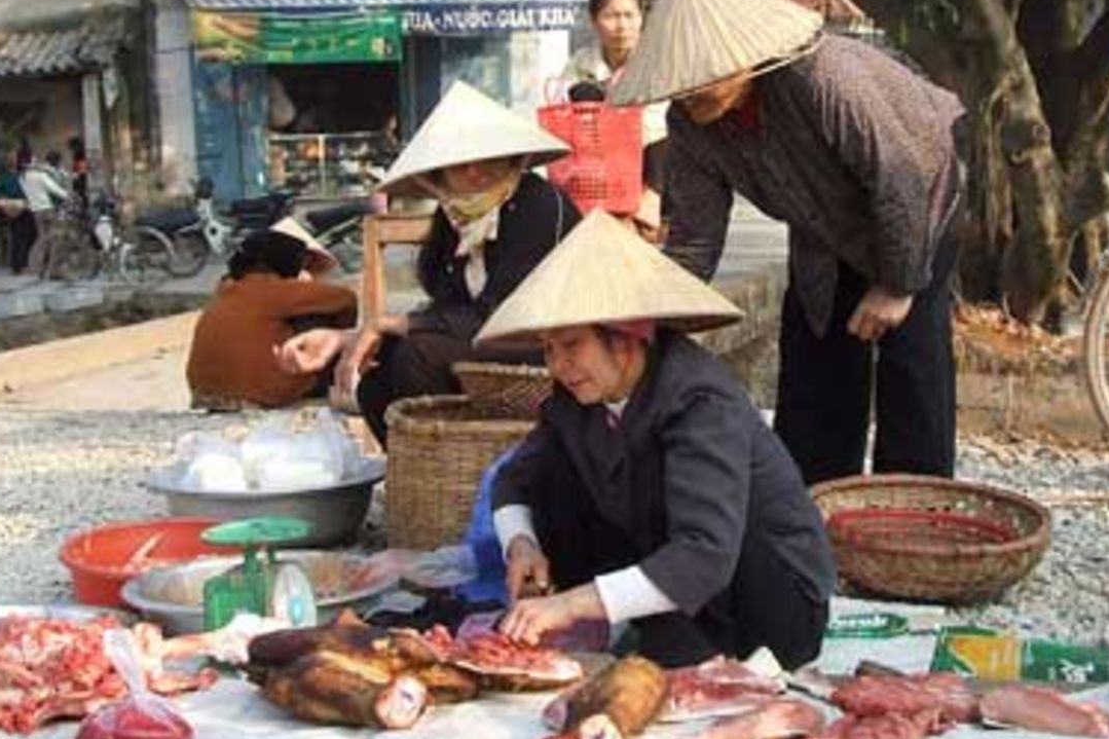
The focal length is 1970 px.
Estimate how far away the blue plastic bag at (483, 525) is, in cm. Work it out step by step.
Edges: (506, 450), (496, 605)
Physical size ≈ 35.8 cm
Size in pixels = √((506 − 496)² + (605 − 450)²) = 155 px
Depth = focal length × physical size ÷ size in pixels = 1970 × 35.8 ÷ 155 = 455.0 cm
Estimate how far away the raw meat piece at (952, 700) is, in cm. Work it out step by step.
Edges: (921, 686), (976, 686)
Physical size ≈ 9.5 cm
Size in pixels = 976 − 921 = 55 px
Depth = focal length × physical size ÷ size in pixels = 1970 × 9.5 ÷ 55 = 340.3 cm
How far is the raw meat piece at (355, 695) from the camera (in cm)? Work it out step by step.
Edges: (265, 676), (430, 703)
Physical size ≈ 29.1 cm
Size in pixels = √((430 − 265)² + (703 − 676)²) = 167 px
Depth = focal length × physical size ÷ size in pixels = 1970 × 29.1 ÷ 167 = 343.3 cm
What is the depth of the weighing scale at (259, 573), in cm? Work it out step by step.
Edges: (202, 593), (314, 593)
Physical size ≈ 24.6 cm
Size in pixels = 314 − 202 = 112 px
Depth = focal length × physical size ÷ size in pixels = 1970 × 24.6 ÷ 112 = 432.7 cm
